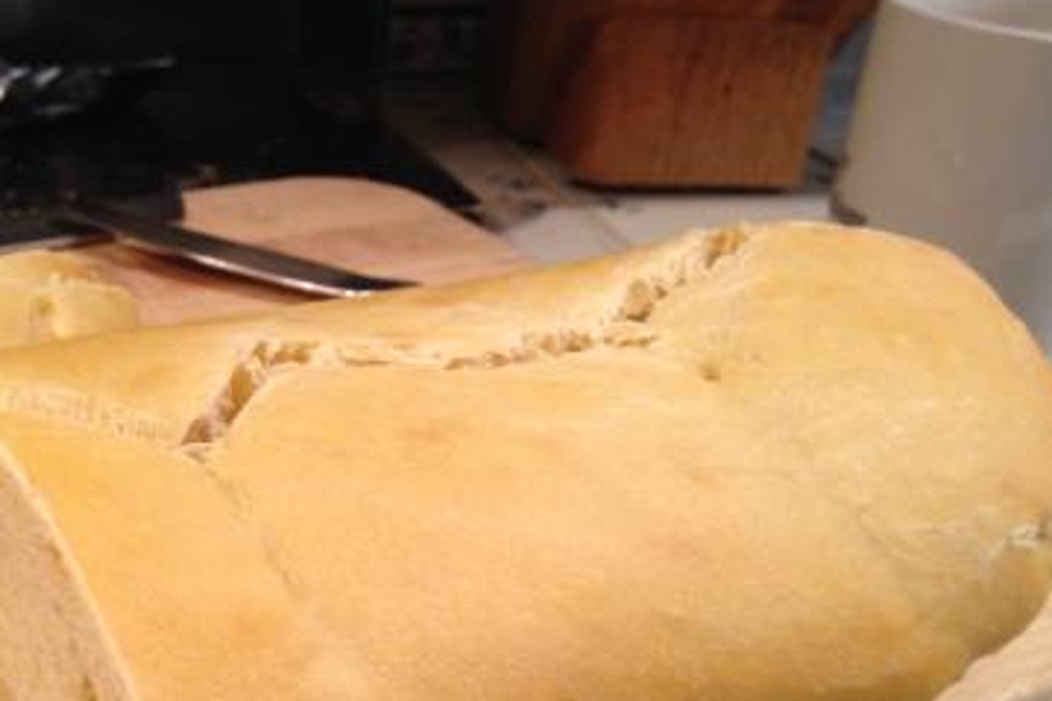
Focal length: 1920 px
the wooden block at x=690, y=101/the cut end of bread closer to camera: cut end of bread
